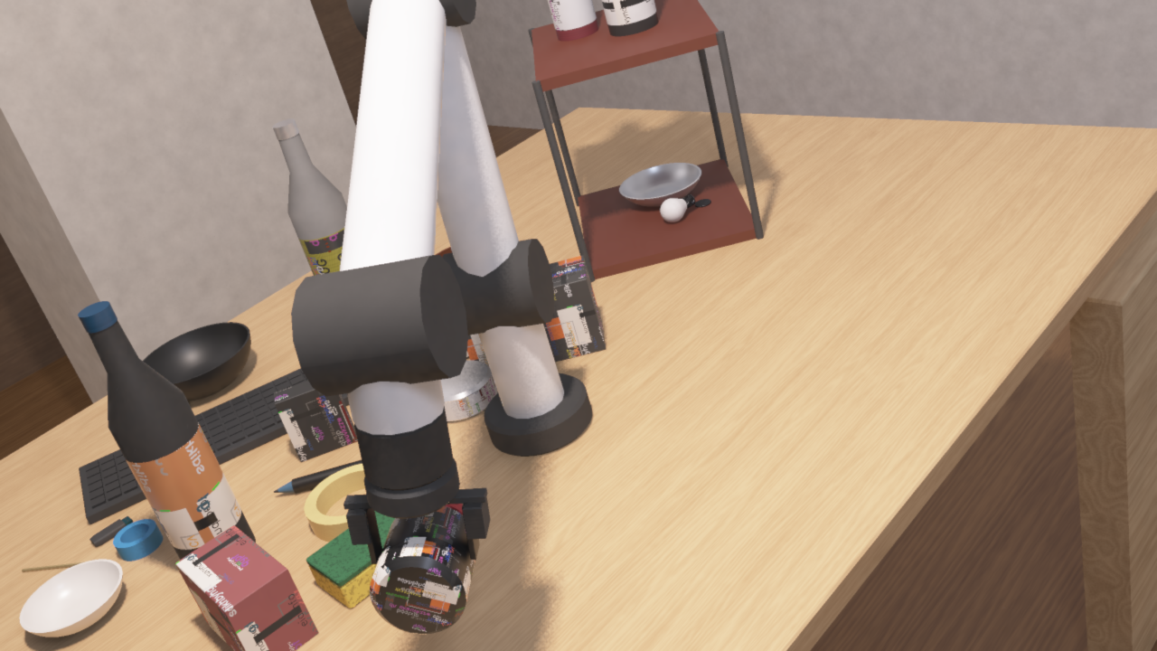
Q: Which is at less depth: the bulb at pixel x=676, y=208 or the spot at x=77, y=617?
[A] the bulb at pixel x=676, y=208
[B] the spot at x=77, y=617
A: B
Q: What's the depth of the spot at x=1039, y=610 in this frame?
[A] 3.2 feet
[B] 6.7 feet
A: B
Q: I need to know: is the bowl at pixel x=202, y=357 over 9 feet from the camera?
[A] Yes
[B] No
A: B
